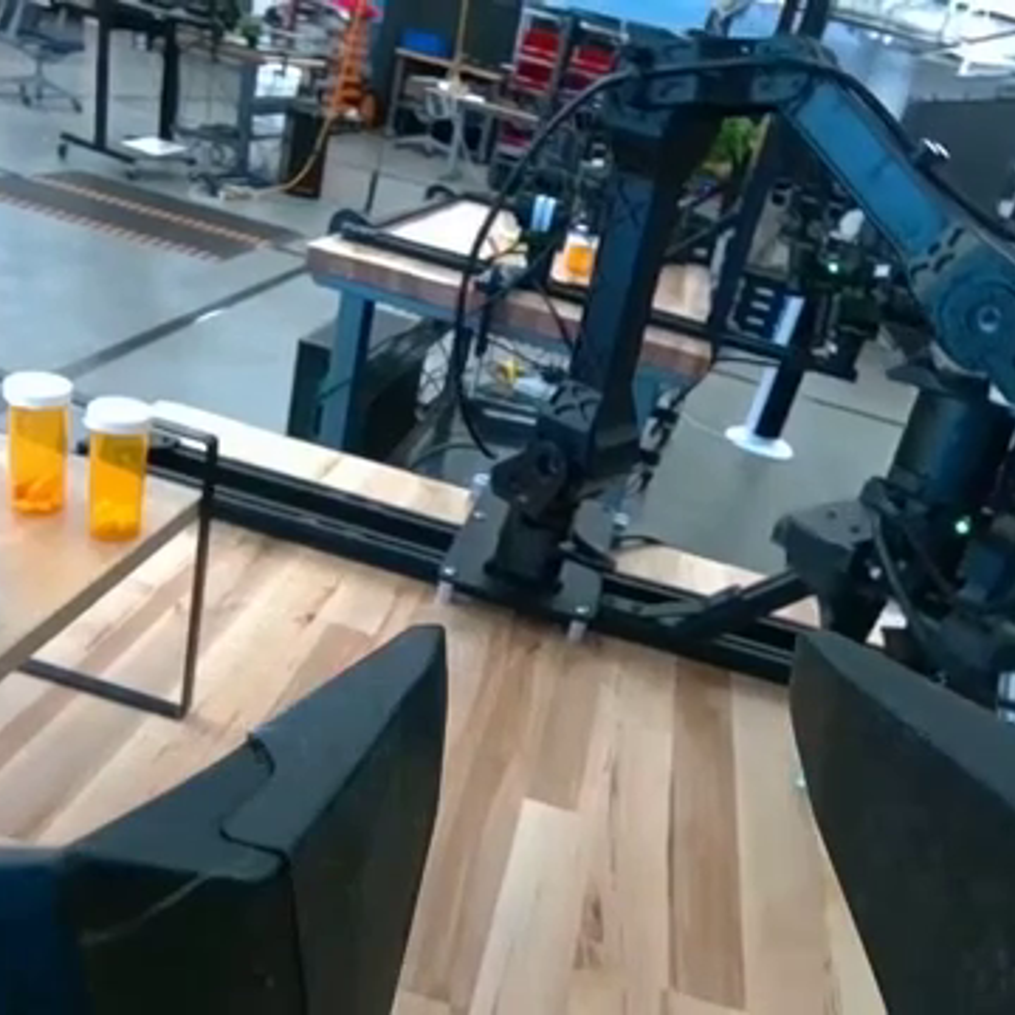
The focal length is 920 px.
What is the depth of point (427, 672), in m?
0.092
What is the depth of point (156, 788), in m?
0.485
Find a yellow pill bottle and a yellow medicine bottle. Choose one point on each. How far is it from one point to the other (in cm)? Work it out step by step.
Yellow pill bottle: at (117, 418), depth: about 39.9 cm
Yellow medicine bottle: at (35, 393), depth: about 39.9 cm
Offset across the image: about 3.8 cm
Depth offset = 39.9 - 39.9 = 0.0 cm
Total distance = sqrt(offset across the image^2 + depth offset^2) = sqrt(3.8^2 + 0.0^2) = 3.8 cm
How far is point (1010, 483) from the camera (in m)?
0.507
